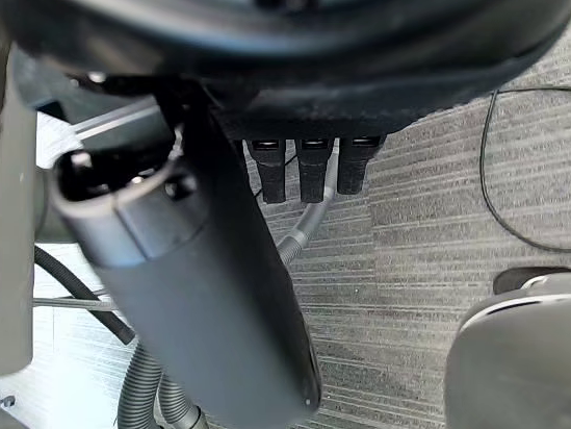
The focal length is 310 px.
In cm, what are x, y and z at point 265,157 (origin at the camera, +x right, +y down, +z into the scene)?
(-0.9, -2.4, 13.6)

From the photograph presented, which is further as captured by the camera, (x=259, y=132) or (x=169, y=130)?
(x=259, y=132)

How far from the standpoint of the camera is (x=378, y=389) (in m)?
0.586

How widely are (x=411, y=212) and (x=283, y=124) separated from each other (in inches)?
21.20

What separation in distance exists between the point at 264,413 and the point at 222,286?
37 millimetres

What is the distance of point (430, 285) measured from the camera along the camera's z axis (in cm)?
54.7

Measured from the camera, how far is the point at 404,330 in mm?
567

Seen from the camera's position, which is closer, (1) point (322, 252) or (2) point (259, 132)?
(2) point (259, 132)

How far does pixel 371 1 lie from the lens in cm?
4.0

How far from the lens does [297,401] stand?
72mm

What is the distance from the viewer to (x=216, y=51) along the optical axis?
0.044m

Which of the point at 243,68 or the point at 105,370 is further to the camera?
the point at 105,370

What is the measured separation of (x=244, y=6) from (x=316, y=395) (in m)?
0.084

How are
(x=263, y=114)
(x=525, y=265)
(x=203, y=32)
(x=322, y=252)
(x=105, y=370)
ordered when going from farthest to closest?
(x=105, y=370) → (x=322, y=252) → (x=525, y=265) → (x=263, y=114) → (x=203, y=32)

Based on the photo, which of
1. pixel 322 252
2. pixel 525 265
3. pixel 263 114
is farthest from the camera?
pixel 322 252

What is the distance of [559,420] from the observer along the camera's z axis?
10.7 cm

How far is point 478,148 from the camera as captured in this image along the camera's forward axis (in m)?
0.522

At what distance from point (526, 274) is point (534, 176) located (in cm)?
15.0

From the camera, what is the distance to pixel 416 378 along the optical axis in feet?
1.801

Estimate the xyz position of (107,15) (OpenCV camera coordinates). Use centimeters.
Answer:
(-2.2, -2.4, 4.0)

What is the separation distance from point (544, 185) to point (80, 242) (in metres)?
0.600

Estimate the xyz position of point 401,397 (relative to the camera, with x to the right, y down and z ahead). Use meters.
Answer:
(0.214, 0.337, 0.561)

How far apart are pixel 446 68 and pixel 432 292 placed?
570 millimetres
